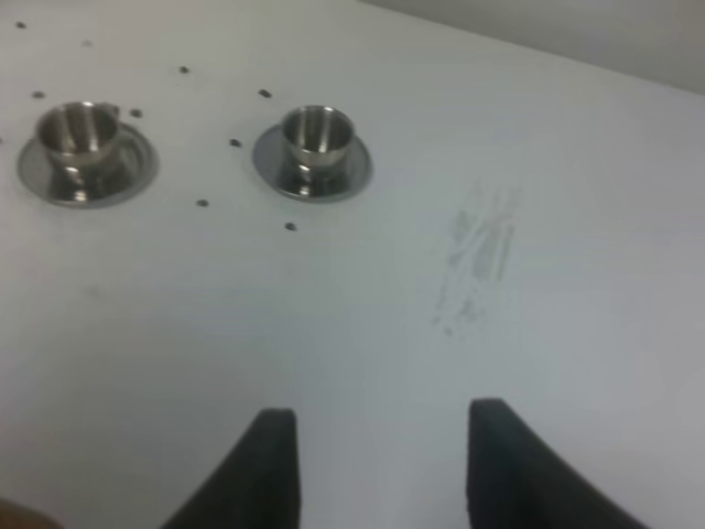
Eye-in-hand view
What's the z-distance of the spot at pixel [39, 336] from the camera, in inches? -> It's roughly 16.1 in from the lens.
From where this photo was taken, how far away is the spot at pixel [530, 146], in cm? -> About 58.9 cm from the camera.
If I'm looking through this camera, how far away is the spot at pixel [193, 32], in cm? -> 64.6 cm, roughly.
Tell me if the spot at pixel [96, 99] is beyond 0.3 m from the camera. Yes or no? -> Yes
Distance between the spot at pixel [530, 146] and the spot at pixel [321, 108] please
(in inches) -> My estimate is 7.7 in.
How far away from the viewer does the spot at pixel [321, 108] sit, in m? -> Maybe 0.518 m.
